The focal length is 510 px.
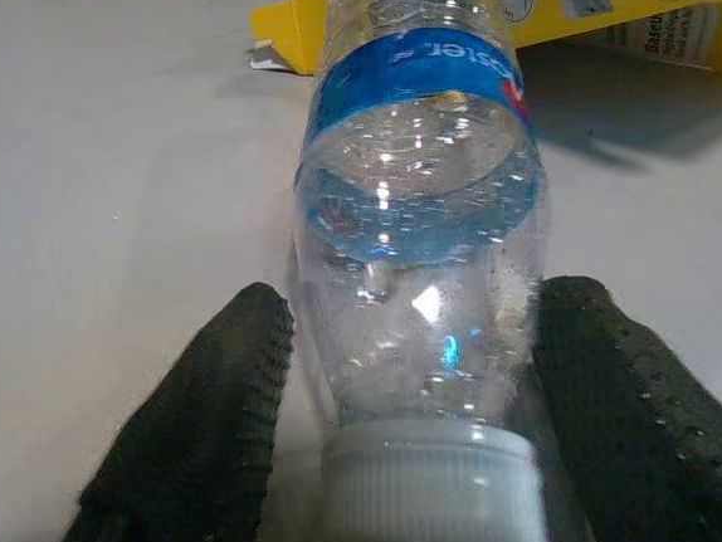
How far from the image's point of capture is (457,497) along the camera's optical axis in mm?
63

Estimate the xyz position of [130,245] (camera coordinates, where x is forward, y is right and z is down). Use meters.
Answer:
(0.146, -0.066, -0.007)

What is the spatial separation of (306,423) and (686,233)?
0.360 feet

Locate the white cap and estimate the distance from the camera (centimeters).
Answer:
(433, 489), 6.4 centimeters

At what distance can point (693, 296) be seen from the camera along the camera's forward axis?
118mm

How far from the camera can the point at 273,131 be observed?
0.607ft

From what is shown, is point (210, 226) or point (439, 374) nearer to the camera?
point (439, 374)

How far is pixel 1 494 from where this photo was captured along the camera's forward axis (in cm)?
9.6

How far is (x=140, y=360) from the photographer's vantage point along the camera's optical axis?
0.382ft

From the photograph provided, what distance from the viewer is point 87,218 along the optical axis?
0.514 ft

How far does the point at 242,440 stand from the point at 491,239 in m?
0.05

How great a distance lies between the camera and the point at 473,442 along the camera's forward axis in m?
0.07

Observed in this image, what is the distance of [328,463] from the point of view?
73 mm

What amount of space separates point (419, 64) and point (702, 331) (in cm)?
8.3

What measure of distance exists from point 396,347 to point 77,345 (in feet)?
0.28

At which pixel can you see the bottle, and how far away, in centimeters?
(416, 282), 8.4 centimeters

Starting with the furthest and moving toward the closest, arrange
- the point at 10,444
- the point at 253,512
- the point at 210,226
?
the point at 210,226 → the point at 10,444 → the point at 253,512

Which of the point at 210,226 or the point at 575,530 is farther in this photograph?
the point at 210,226

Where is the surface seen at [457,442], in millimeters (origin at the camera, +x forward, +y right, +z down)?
(66, 12, 22)
